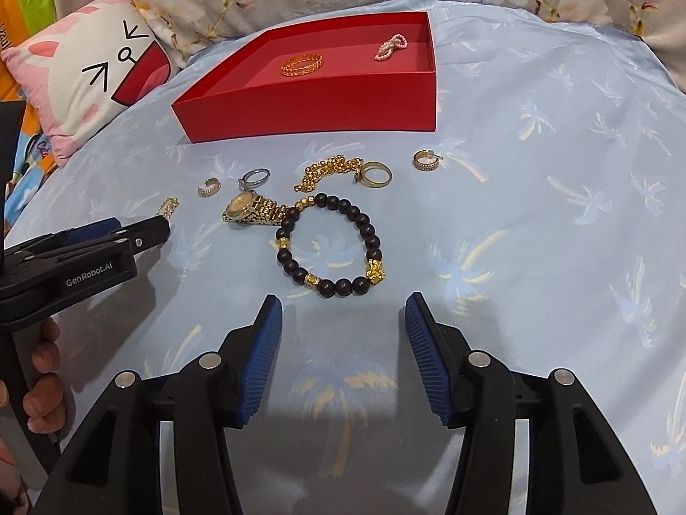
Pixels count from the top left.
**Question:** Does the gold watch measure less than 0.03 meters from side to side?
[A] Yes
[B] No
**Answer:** A

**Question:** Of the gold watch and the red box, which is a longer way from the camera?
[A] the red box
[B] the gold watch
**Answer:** A

